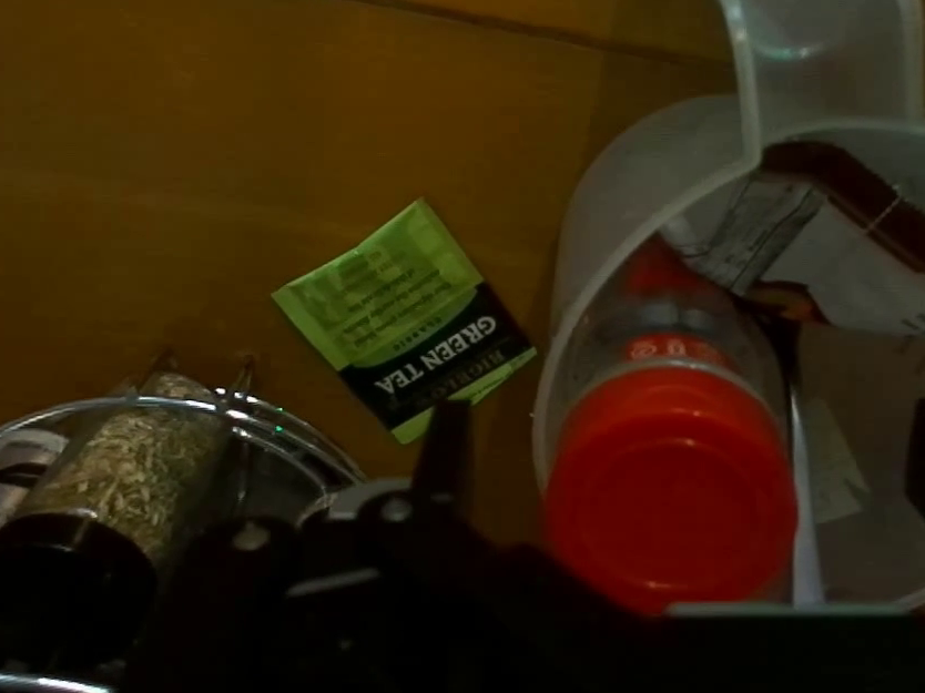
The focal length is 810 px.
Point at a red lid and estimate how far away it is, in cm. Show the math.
Pixel: (672, 511)
Edge pixels: (545, 507), (788, 469)
Apparent size = √((788 − 545)² + (507 − 469)²) = 246 px
True size ≈ 5.1 cm
Depth = focal length × true size / apparent size = 810 × 5.1 / 246 = 16.8 cm
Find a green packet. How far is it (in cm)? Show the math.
Pixel: (396, 309)
Edge pixels: (340, 373), (477, 271)
Apparent size = √((477 − 340)² + (373 − 271)²) = 171 px
True size ≈ 6.6 cm
Depth = focal length × true size / apparent size = 810 × 6.6 / 171 = 31.3 cm
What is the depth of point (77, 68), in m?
0.26
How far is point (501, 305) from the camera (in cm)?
29.9
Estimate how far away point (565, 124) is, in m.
0.27
